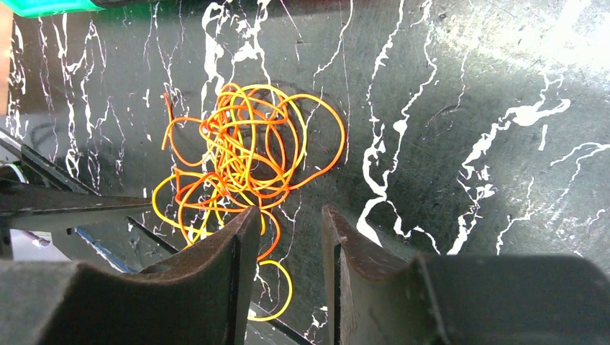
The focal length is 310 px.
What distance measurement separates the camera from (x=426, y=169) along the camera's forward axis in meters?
0.167

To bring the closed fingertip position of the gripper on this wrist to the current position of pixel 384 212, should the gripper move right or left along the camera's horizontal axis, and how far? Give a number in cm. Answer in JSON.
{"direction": "right", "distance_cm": 5.4}

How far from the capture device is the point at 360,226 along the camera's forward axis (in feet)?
0.636

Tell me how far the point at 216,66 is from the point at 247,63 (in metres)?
0.028

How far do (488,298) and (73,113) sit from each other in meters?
0.409

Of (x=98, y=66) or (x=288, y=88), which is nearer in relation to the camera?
(x=288, y=88)

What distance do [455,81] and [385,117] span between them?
0.038 meters

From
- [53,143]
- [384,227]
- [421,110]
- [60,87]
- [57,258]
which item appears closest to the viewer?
[421,110]

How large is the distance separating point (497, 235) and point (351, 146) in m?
0.089

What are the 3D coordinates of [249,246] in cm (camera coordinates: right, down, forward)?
(-2.2, 2.8, 12.3)

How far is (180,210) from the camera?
0.267 m

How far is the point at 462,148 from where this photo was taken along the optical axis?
6.13 inches

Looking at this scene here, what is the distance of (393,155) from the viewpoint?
17.3cm

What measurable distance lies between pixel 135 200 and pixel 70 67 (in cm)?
20.7

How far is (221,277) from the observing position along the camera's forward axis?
3.23 inches

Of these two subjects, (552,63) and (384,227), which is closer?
(552,63)

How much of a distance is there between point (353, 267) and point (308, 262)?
0.154m

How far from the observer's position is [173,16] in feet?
0.751

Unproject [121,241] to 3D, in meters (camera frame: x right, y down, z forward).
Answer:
(-0.207, 0.074, 0.347)

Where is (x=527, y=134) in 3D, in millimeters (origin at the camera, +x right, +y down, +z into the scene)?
(101, -19, 141)

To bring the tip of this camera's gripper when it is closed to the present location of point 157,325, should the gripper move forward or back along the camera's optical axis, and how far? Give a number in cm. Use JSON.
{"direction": "back", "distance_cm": 9.5}

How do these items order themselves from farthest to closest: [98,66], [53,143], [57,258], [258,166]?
[57,258], [53,143], [98,66], [258,166]

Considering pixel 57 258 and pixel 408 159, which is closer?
pixel 408 159

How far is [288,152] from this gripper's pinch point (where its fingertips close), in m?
0.066

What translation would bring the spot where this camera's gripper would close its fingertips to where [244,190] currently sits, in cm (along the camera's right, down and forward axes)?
(-3.7, -0.6, 8.3)

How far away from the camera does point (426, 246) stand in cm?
17.6

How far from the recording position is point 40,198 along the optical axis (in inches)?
6.44
